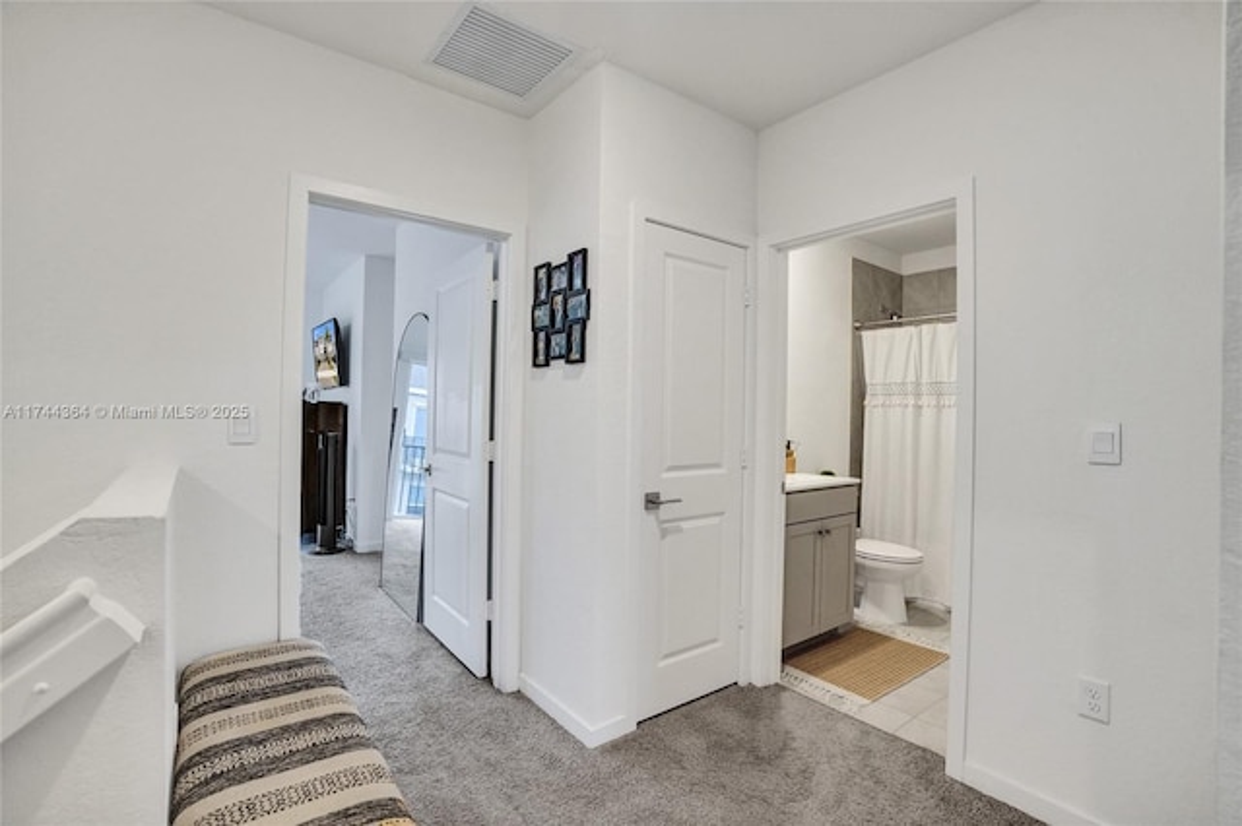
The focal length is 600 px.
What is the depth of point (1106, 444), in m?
1.778
